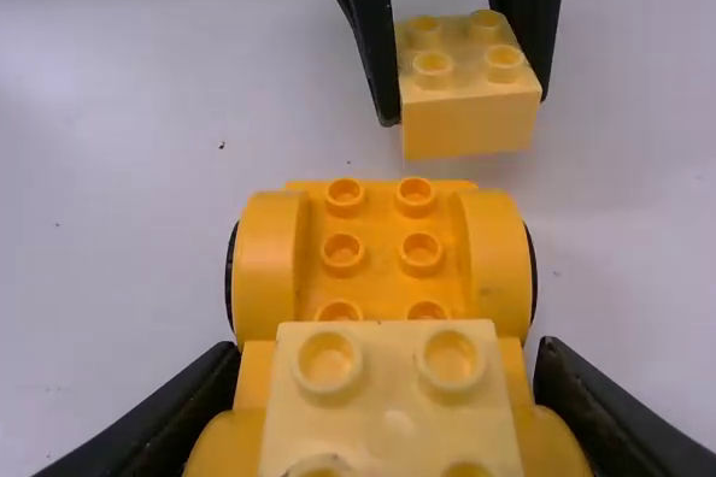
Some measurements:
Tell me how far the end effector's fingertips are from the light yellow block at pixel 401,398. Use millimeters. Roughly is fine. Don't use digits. Thirty-three millimetres.
